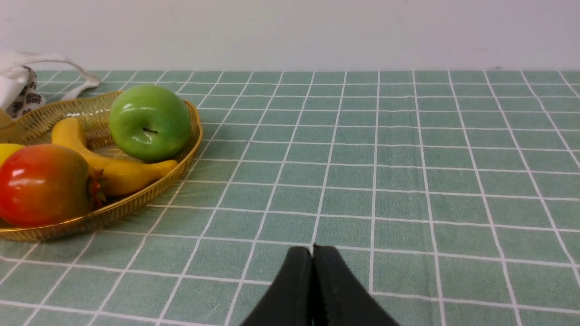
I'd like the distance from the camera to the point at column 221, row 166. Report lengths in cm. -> 43.5 cm
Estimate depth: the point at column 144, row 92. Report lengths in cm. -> 42.2 cm
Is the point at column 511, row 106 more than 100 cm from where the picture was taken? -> no
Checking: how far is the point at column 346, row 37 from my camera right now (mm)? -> 587 mm
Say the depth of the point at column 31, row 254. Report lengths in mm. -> 348 mm
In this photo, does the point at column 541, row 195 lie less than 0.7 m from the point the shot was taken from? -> yes
